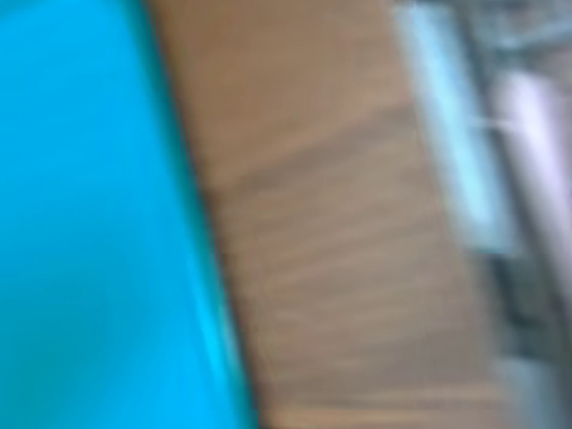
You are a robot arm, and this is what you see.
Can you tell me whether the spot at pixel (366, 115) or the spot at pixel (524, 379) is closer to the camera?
spot at pixel (524, 379)

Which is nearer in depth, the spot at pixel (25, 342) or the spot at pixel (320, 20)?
spot at pixel (320, 20)

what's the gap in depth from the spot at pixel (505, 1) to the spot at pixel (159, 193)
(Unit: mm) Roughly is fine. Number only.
56

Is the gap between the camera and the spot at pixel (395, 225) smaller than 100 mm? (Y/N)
N.

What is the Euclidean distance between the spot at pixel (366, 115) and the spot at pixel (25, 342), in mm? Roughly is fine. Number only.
201

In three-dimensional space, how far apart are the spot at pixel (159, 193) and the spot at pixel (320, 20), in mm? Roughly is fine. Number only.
101

